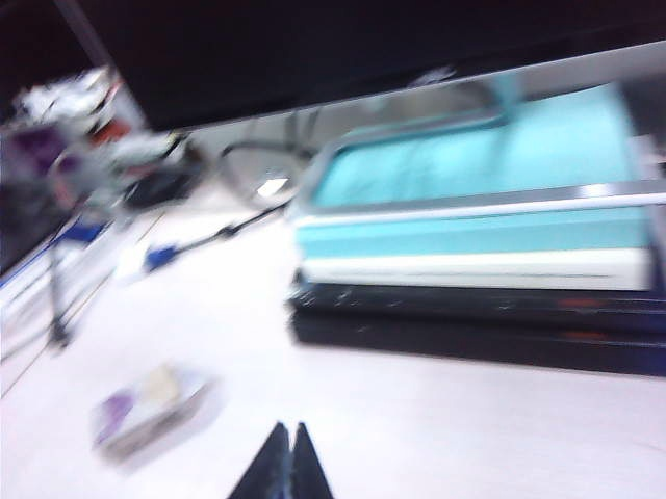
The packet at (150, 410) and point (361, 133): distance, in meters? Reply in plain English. The distance from the packet at (150, 410) to point (361, 133) is 0.330 m.
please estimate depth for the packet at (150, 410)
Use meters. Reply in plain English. The range from the camera to the packet at (150, 410) is 0.391 m.
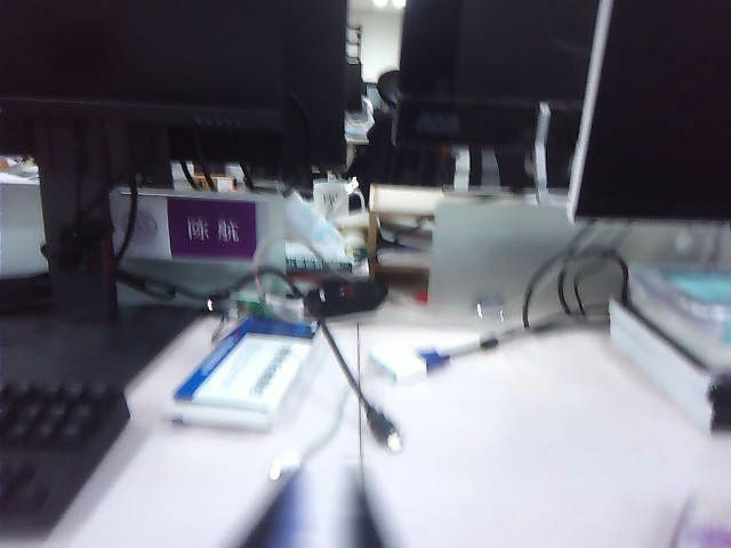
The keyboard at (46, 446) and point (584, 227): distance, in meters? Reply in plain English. The distance from the keyboard at (46, 446) to point (584, 227) is 0.609 m.
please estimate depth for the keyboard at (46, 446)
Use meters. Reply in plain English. The range from the camera to the keyboard at (46, 446) is 0.371 m.
